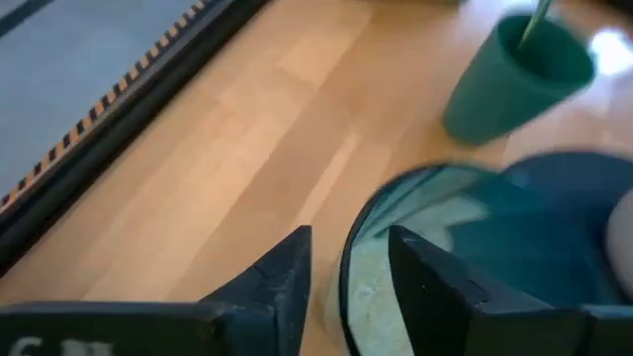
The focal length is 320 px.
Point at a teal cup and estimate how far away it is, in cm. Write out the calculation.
Location: (517, 80)
Endpoints: (486, 41), (533, 117)
Apparent span = √((533 − 486)² + (117 − 41)²) = 89 px
Real span ≈ 6.7 cm
Distance from the camera = focal length × real span / apparent span = 320 × 6.7 / 89 = 24.1 cm
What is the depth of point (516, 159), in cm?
31.4
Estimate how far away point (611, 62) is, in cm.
39.3
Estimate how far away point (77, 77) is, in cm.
118.5
